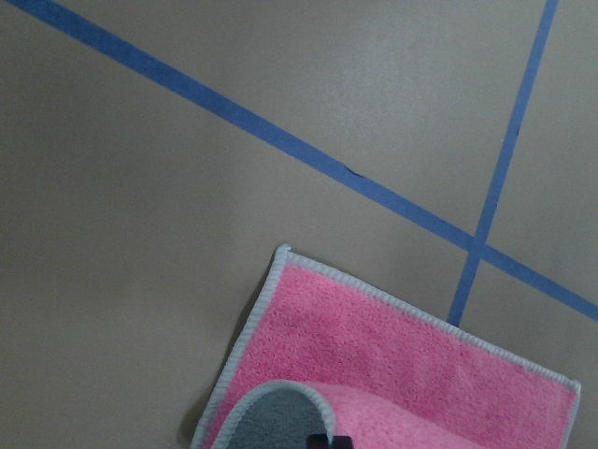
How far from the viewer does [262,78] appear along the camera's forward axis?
0.721 ft

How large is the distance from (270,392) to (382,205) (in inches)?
4.64

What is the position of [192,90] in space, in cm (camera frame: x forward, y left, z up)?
(20.7, 5.1, 6.5)

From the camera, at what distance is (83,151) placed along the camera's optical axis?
0.19 meters

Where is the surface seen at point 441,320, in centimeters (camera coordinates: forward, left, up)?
(26.0, -8.5, -5.6)

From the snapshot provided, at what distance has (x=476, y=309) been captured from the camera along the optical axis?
0.886ft

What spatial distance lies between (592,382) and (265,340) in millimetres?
251

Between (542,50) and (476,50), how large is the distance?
0.06m

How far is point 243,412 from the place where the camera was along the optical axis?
191 millimetres

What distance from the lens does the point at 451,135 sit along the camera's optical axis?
0.867ft

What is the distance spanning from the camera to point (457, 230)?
265 millimetres

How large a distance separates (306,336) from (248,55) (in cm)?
14.6

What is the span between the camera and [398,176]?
250 mm

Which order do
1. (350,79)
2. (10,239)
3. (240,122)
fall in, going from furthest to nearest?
(350,79), (240,122), (10,239)

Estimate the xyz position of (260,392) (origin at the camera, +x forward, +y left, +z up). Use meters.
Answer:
(0.189, 0.017, -0.072)

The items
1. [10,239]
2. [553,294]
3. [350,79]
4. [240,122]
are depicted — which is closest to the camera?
[10,239]

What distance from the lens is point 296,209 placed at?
0.23 metres

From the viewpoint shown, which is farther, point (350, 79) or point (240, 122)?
point (350, 79)

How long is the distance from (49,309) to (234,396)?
0.09 m

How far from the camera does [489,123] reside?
0.28 metres

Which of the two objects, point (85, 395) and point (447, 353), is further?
point (447, 353)

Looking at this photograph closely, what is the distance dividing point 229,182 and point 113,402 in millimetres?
113

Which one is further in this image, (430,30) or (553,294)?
(553,294)
